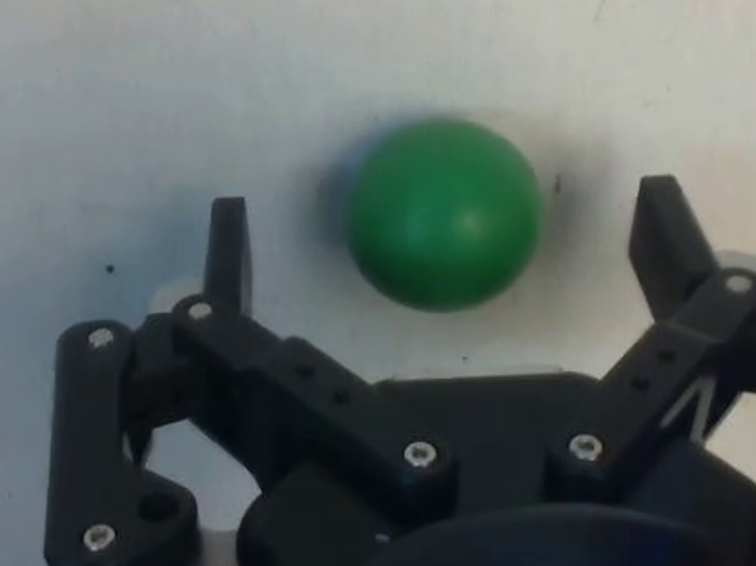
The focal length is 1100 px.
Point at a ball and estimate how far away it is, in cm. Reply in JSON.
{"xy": [445, 213], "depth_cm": 22.9}
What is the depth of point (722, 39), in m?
0.24
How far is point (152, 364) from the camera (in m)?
0.18
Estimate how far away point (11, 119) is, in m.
0.26
